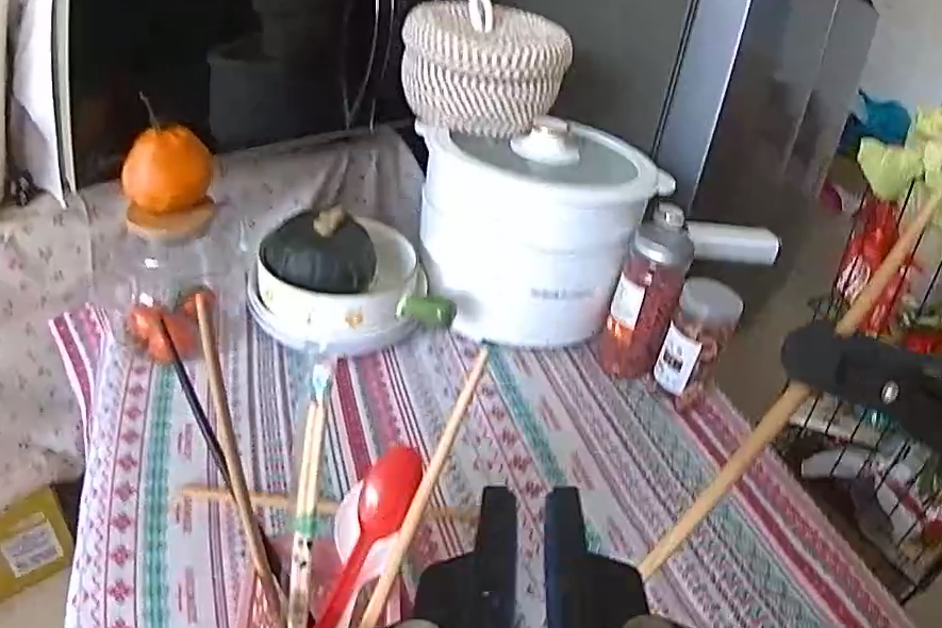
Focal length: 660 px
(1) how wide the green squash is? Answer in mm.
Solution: about 102mm
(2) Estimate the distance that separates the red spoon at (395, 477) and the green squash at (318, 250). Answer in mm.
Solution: about 326mm
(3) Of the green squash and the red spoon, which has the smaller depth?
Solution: the red spoon
